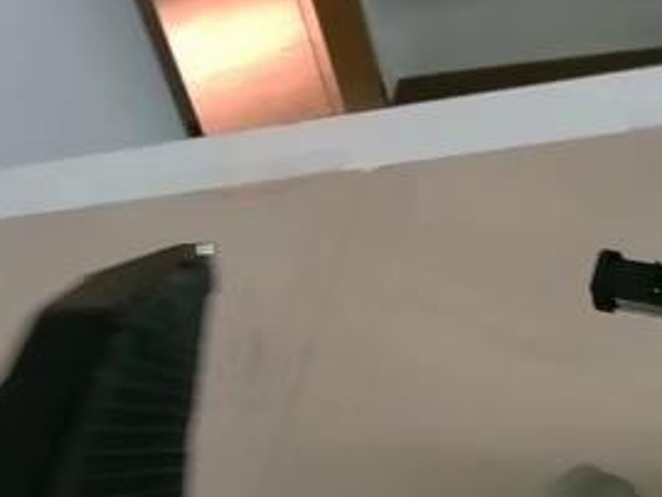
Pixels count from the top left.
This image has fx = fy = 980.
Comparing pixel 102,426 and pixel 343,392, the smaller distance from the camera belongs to pixel 102,426.
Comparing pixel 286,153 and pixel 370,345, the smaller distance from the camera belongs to pixel 370,345.
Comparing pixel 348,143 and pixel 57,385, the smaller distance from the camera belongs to pixel 57,385.
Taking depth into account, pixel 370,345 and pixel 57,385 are 41.2 cm apart.
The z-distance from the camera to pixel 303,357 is 48.9 cm.
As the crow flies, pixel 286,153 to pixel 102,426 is 63.0 cm.
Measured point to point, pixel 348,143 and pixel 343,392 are 26.7 cm apart.
